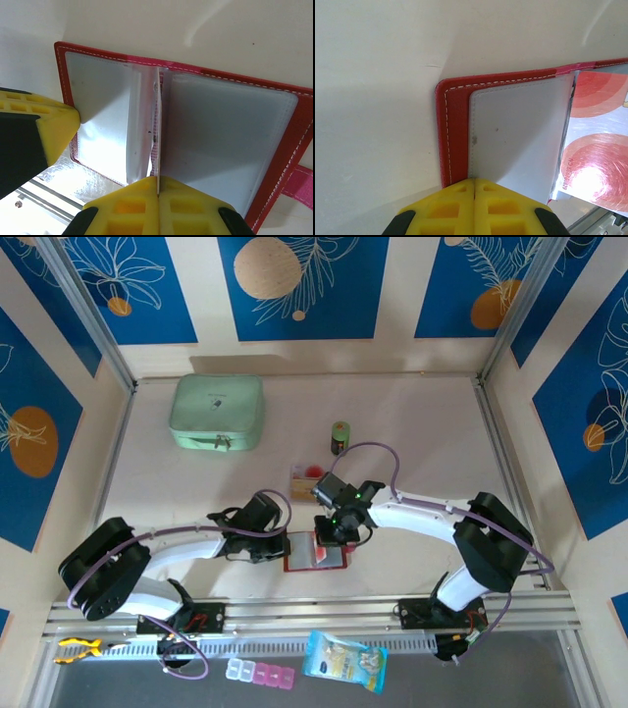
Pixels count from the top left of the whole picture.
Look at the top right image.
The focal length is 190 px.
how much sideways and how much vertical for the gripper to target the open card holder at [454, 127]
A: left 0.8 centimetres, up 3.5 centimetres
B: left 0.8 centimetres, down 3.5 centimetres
A
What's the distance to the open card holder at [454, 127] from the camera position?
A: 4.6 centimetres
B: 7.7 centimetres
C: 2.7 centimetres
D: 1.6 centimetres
B
